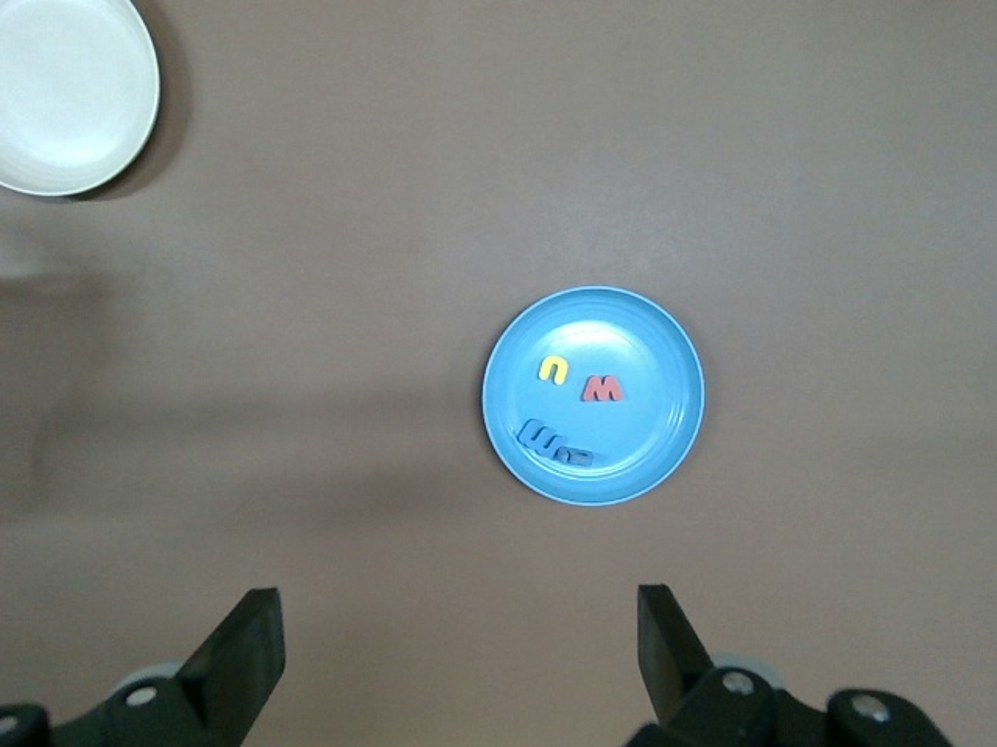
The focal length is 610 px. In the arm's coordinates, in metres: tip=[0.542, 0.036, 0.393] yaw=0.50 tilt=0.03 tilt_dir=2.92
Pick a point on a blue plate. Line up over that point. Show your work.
Blue plate: at (594, 392)
Where the gripper would land: (494, 401)
Offset right in the picture ≈ 0.091 m
Offset up in the picture ≈ 0.005 m
Picture right, in the arm's axes = (cos(yaw), sin(yaw)) = (cos(0.50), sin(0.50)) = (0.878, 0.479)
Picture up, in the arm's axes = (-sin(yaw), cos(yaw)) = (-0.479, 0.878)
Move = offset right × picture right + offset up × picture up = 0.091 × (0.878, 0.479) + 0.005 × (-0.479, 0.878) = (0.078, 0.048) m
Goal = tip + move = (0.542, 0.036) + (0.078, 0.048) = (0.620, 0.084) m
Distance to move = √(0.078² + 0.048²) = 0.092 m
Lined up before the move (within 0.02 m)? 0.092 ≥ 0.02, so no
